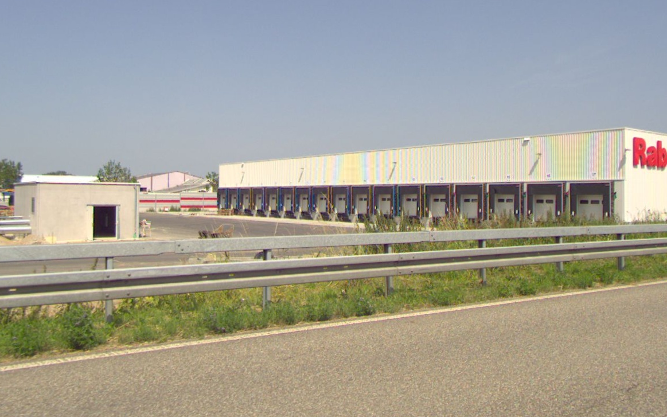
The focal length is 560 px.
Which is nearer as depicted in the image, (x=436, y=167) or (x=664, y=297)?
(x=664, y=297)

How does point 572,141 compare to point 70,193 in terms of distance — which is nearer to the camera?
point 70,193

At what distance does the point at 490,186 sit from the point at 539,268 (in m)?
47.6

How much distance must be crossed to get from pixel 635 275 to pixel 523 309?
418 cm

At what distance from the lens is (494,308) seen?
7252 millimetres

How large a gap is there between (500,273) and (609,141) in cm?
4365

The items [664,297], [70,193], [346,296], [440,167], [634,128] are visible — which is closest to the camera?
[346,296]

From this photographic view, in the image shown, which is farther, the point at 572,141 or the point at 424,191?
the point at 424,191

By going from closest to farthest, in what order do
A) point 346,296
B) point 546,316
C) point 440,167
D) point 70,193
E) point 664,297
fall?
point 546,316, point 346,296, point 664,297, point 70,193, point 440,167

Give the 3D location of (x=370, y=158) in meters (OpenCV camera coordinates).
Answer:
(4.48, -5.99, 70.47)

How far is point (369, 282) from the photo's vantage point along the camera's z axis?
9.17m

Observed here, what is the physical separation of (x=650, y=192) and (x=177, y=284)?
179 ft

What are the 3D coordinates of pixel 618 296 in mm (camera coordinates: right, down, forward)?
(3906, 1153, 8307)

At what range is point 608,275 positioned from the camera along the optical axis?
10218 mm

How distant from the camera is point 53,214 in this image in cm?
3631

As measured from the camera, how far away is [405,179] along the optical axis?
65303 millimetres

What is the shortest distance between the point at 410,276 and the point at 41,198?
3257 cm

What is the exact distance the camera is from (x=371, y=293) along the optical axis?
763 cm

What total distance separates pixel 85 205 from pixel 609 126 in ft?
137

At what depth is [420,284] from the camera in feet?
30.7

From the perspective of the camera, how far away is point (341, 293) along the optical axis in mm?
8081

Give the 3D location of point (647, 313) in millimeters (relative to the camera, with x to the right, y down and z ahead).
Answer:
(3775, 1211, 7329)

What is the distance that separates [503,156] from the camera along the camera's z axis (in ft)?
185
